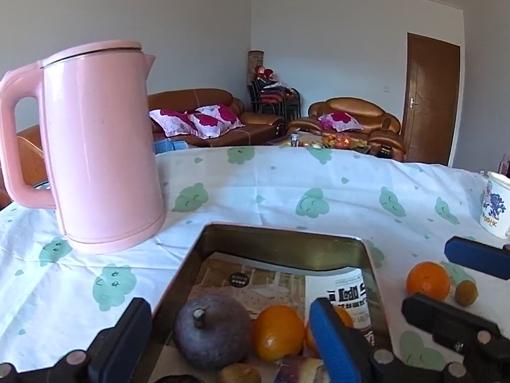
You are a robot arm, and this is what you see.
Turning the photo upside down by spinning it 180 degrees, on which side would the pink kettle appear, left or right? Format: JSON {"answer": "right"}
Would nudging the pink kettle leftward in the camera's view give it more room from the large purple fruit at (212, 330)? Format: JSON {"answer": "yes"}
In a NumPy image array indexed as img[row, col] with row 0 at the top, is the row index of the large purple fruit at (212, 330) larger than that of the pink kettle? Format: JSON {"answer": "yes"}
